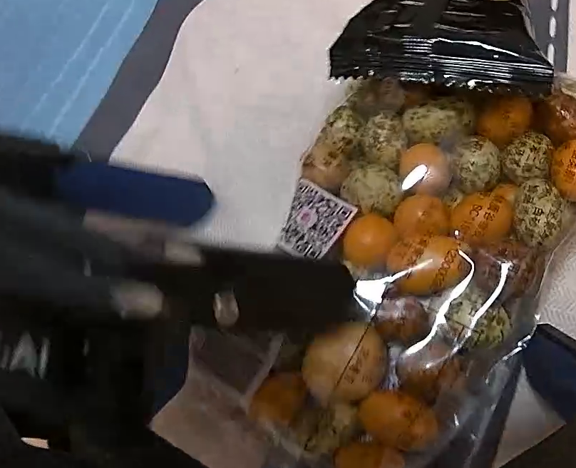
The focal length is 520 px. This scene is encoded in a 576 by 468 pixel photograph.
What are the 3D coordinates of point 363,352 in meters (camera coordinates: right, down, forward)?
(0.017, 0.027, 0.118)

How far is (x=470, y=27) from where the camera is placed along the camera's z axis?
0.423 feet

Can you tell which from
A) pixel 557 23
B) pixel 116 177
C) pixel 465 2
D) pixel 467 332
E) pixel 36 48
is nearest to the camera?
pixel 467 332

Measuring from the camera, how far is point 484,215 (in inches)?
4.74

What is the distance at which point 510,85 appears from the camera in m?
0.120

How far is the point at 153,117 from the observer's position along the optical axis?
0.740 feet

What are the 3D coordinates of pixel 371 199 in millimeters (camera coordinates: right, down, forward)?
(21, -9, 133)

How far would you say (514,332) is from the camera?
11.6 cm

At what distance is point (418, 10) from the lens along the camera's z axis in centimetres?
14.1

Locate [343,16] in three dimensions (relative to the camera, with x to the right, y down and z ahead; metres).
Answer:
(0.023, -0.096, 0.221)

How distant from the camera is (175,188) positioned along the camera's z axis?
0.175 meters

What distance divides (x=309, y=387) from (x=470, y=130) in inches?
3.07

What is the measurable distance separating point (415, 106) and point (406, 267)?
0.158 ft

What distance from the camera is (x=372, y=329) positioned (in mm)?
118

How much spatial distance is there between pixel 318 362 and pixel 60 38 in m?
0.268

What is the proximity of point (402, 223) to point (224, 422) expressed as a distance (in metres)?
0.074

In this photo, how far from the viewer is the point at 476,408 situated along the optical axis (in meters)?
0.119

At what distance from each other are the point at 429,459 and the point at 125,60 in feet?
0.758

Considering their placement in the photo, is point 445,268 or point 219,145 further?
point 219,145

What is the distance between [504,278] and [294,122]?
0.352 feet

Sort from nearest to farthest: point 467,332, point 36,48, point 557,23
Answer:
point 467,332, point 557,23, point 36,48

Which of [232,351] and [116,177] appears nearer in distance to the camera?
[232,351]
